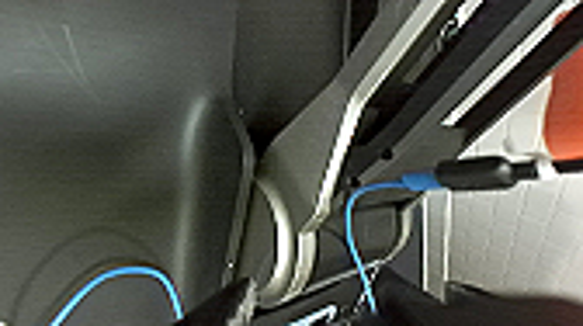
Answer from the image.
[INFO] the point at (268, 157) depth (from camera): 253 mm
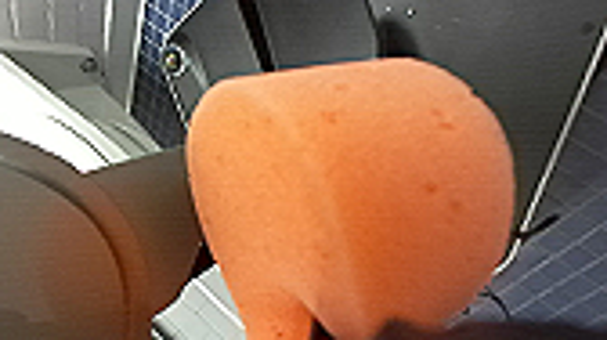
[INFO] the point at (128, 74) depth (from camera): 1091 mm
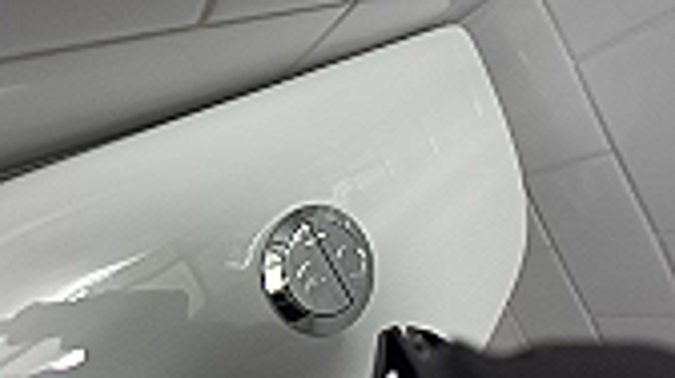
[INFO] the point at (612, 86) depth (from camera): 270 mm
